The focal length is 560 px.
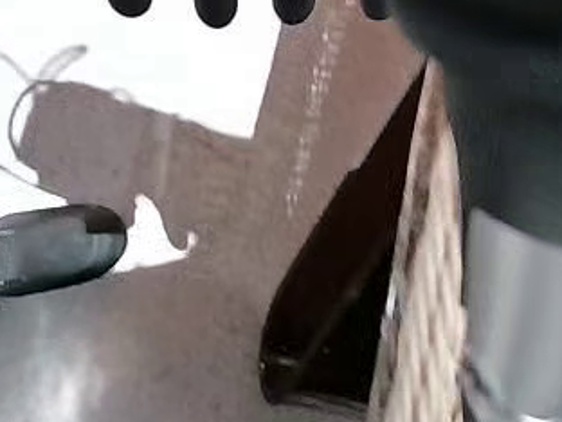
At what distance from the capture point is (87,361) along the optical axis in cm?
50.3

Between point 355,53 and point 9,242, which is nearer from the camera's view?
point 9,242

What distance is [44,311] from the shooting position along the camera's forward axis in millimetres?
493

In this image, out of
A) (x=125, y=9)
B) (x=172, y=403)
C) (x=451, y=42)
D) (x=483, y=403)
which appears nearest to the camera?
(x=451, y=42)

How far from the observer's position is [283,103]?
1.848 feet

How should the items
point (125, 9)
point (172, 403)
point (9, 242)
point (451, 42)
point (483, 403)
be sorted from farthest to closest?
point (172, 403) → point (9, 242) → point (125, 9) → point (483, 403) → point (451, 42)

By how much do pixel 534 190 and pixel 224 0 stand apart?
0.135m

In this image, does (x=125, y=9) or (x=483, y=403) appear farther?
(x=125, y=9)

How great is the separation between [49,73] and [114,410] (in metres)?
0.313

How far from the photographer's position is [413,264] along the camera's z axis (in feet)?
0.492

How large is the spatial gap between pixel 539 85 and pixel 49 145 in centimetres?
49.8

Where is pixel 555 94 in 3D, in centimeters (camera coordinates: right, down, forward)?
(2.9, -1.3, 6.3)

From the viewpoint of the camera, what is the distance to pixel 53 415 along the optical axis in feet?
1.618

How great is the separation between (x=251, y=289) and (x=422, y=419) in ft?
1.309

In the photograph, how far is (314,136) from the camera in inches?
22.52

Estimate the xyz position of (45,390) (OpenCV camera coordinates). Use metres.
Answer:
(-0.207, 0.157, 0.492)

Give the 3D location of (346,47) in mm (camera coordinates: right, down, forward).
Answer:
(67, -170, 583)

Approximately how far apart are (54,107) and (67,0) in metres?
0.103

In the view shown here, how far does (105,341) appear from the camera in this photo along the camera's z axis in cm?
50.8

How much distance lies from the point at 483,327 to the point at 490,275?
0.037 feet

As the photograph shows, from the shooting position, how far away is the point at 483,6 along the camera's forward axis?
0.062m

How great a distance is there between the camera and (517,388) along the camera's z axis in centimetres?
9.4

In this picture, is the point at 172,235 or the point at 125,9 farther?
the point at 172,235
